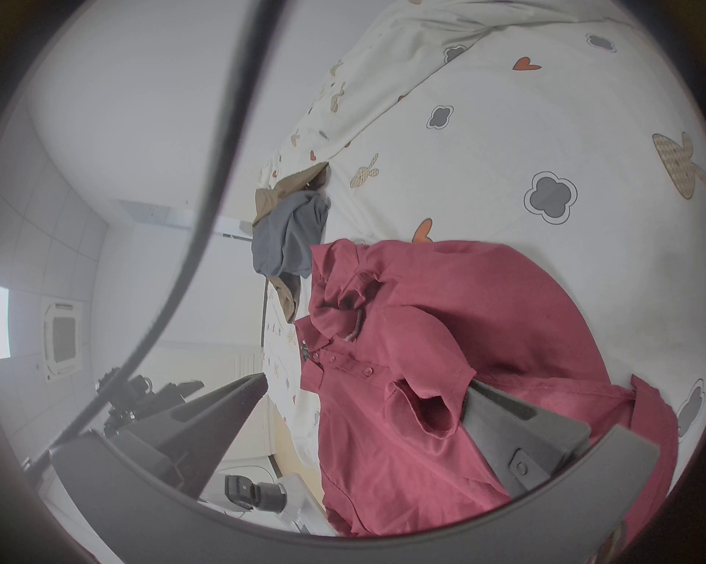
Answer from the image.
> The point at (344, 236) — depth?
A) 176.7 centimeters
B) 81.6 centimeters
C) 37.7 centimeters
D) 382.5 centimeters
C)
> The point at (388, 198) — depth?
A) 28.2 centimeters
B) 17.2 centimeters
A)
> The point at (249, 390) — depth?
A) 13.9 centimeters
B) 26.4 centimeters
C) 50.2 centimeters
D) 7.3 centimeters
D)
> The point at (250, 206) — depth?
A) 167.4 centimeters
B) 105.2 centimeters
A)
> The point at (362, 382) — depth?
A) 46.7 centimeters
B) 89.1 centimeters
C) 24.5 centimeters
C)
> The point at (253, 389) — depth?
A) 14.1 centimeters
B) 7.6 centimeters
B)
